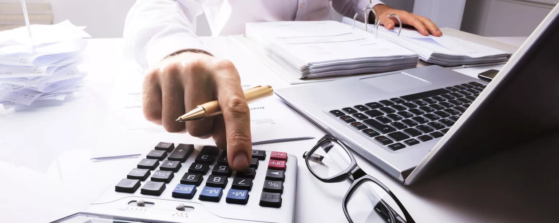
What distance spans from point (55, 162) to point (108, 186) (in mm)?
116

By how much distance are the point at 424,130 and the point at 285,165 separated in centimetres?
17

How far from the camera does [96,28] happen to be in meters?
1.87

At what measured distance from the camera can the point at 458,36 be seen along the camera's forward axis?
0.97 metres

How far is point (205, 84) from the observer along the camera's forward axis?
40cm

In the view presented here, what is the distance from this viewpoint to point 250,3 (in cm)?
95

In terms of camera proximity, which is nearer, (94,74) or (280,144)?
(280,144)

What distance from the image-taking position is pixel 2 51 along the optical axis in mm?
496

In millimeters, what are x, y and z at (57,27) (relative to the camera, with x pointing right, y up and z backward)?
(-398, 150, -612)

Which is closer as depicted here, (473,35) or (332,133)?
(332,133)

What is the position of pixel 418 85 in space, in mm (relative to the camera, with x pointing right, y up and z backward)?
(223, 42, -550)

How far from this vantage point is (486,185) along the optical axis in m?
0.32

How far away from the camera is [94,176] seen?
1.08ft

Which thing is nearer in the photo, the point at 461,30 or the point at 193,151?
the point at 193,151

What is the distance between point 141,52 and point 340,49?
14.7 inches

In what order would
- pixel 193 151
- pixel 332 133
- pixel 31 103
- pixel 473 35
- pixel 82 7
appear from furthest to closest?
pixel 82 7
pixel 473 35
pixel 31 103
pixel 332 133
pixel 193 151

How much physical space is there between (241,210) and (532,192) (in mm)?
266

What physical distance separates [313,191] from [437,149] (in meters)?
0.11

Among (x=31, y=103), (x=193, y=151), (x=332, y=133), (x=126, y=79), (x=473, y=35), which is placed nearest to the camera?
(x=193, y=151)

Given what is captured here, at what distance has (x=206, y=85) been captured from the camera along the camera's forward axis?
15.6 inches

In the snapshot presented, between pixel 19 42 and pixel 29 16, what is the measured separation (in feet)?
5.16

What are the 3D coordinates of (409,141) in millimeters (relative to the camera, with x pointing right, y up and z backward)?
(135, -31, -357)

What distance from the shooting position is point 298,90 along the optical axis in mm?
509
